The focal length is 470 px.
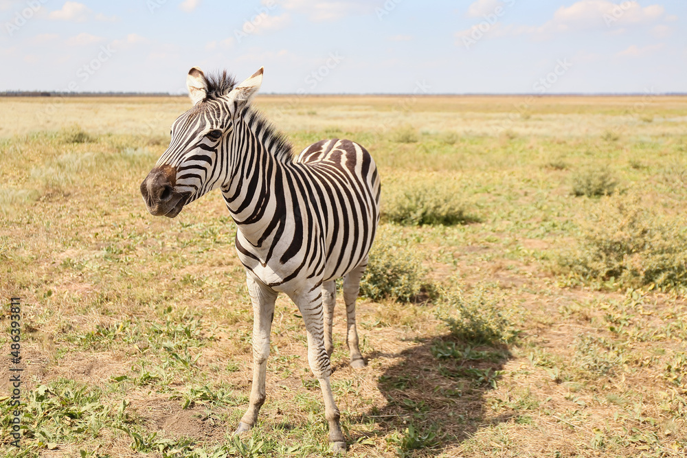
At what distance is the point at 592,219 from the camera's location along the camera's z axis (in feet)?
25.2

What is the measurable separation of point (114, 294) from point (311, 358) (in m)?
3.59

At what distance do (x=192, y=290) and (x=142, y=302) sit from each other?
2.19 ft

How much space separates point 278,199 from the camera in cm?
338

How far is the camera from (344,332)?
579cm

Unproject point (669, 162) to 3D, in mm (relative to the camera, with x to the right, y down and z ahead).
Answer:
(11182, -2286, 16172)

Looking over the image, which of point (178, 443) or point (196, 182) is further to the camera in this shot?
point (178, 443)

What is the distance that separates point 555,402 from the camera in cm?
429

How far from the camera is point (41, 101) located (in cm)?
7325

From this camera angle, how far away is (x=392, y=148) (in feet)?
72.2

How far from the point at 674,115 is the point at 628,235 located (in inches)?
2136

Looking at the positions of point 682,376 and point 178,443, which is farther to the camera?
point 682,376

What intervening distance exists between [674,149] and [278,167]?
22.7 m

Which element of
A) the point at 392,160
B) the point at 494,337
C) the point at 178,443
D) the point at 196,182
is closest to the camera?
the point at 196,182

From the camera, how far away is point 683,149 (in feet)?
66.9

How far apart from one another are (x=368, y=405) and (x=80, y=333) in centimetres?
328

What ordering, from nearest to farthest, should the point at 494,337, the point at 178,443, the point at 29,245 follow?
the point at 178,443
the point at 494,337
the point at 29,245

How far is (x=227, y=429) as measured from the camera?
389 cm

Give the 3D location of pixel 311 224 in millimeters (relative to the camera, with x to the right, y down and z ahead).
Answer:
(-242, -31, 3568)

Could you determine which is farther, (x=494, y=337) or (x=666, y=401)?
(x=494, y=337)

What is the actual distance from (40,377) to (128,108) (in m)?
67.2

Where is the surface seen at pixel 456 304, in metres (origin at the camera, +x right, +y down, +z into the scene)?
(1.37, 0.91, 5.70)

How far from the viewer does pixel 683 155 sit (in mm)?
18734
